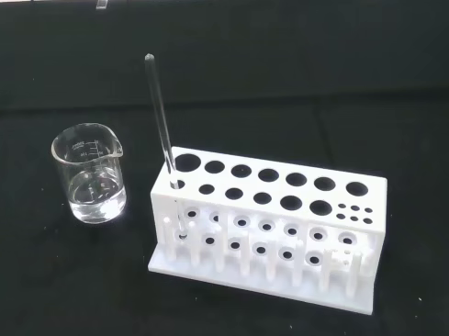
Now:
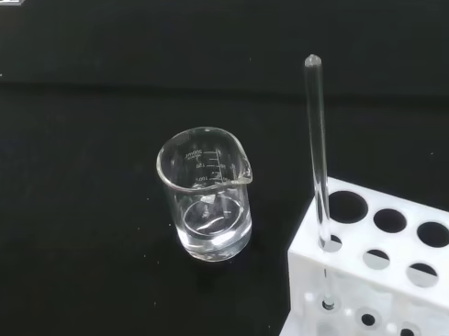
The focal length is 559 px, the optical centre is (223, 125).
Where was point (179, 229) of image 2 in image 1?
[71, 203]
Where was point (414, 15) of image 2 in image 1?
[235, 43]
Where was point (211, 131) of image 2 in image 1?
[90, 126]
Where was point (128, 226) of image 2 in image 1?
[29, 209]
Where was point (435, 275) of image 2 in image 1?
[242, 194]
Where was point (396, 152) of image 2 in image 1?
[225, 137]
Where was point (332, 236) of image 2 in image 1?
[178, 180]
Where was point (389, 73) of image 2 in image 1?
[219, 85]
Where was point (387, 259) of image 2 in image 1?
[213, 189]
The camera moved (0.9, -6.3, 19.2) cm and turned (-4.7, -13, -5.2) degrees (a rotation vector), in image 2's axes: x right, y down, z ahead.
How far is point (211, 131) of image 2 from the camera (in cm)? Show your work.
Match in image 1: (90, 126)
Lens distortion: small
Without the rotation = (90, 126) rotated by (4.7, 13, 5.2) degrees = (221, 74)
Disparity in y = 74 − 131 = -57 px
Pixels from centre = 74 − 125 = -51 px
Depth = (focal length × move down − pixels from centre × move ahead) / disparity = (559 × (-6.3) − (-51) × 19.2) / (-57) = (-3521.7 − (-979.2)) / (-57) = -2542.5 / (-57) = 44.6 cm
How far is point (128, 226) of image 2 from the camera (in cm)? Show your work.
Match in image 1: (29, 209)
Lens distortion: small
Without the rotation = (29, 209) rotated by (4.7, 13, 5.2) degrees = (159, 148)
Disparity in y = 148 − 226 = -78 px
Pixels from centre = 148 − 125 = 23 px
Depth = (focal length × move down − pixels from centre × move ahead) / disparity = (559 × (-6.3) − 23 × 19.2) / (-78) = (-3521.7 − 441.6) / (-78) = -3963.3 / (-78) = 50.8 cm
